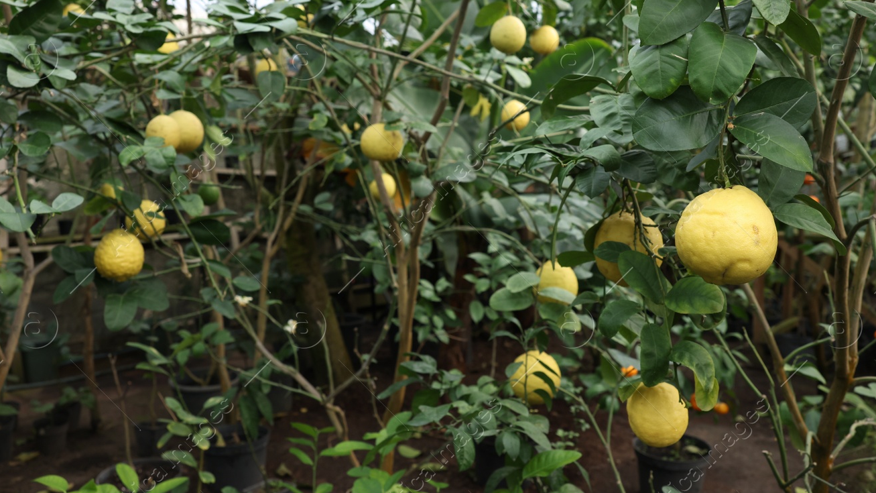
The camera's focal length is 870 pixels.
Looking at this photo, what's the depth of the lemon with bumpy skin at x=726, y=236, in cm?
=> 85.5 centimeters.
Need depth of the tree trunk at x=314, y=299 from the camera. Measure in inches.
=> 121.7 inches.
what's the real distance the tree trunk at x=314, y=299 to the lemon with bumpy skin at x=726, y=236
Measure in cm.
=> 237.3 centimeters.
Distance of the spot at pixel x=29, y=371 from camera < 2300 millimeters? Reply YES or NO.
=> NO.
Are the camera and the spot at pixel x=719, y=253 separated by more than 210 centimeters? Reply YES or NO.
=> NO.
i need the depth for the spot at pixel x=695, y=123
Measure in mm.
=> 880 millimeters.
